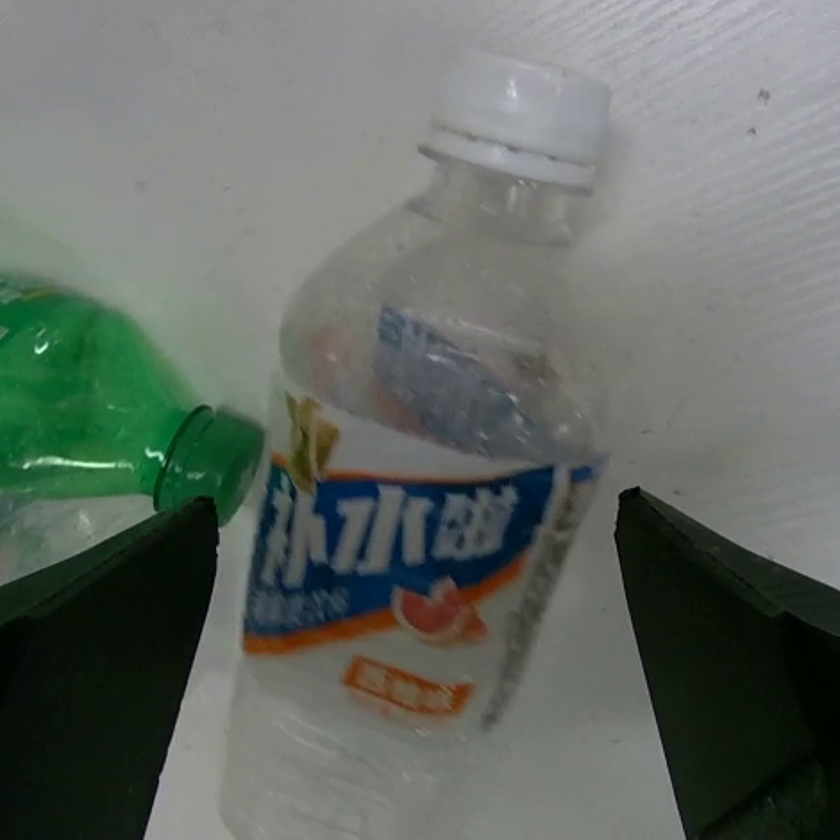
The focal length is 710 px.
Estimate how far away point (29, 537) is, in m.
0.200
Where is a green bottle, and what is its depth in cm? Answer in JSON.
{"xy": [11, 385], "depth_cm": 17.1}
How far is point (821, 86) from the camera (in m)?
0.136
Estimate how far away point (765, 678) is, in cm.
7.9
